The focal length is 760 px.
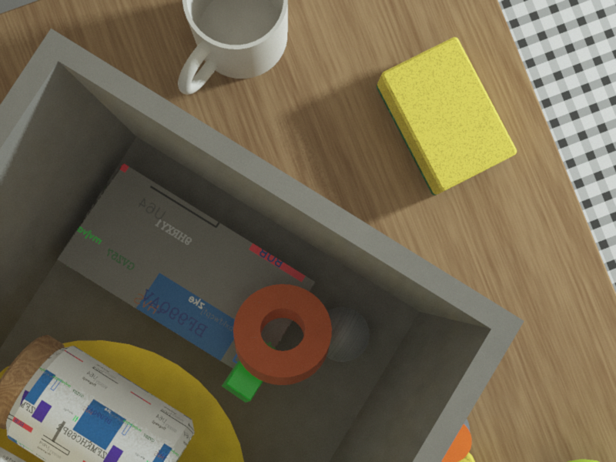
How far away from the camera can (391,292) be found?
596mm

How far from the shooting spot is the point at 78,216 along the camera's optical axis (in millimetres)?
601

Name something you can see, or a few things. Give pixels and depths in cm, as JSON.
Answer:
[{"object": "mug", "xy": [233, 31], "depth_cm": 63.1}, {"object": "box", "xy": [175, 263], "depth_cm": 57.4}, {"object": "sponge", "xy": [444, 115], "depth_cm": 59.7}, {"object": "jar", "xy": [85, 410], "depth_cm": 45.3}]

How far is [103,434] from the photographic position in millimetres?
451

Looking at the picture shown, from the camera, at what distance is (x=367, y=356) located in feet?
2.03

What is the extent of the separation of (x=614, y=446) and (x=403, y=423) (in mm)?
259

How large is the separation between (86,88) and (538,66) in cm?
100.8

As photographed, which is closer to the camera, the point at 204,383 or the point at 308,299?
the point at 308,299

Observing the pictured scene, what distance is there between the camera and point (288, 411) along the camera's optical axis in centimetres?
61.3

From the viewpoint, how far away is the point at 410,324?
62.1cm

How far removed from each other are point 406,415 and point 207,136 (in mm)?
209

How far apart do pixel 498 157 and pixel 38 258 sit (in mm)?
363

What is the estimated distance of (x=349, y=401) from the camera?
24.23 inches

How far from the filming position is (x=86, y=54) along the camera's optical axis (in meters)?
0.41

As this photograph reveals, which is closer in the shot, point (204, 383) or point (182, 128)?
point (182, 128)

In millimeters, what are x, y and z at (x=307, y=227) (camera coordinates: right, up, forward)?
(0, 2, 482)

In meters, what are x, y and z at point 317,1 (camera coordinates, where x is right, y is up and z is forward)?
(0.008, 0.194, 0.639)

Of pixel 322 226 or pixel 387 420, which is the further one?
pixel 387 420
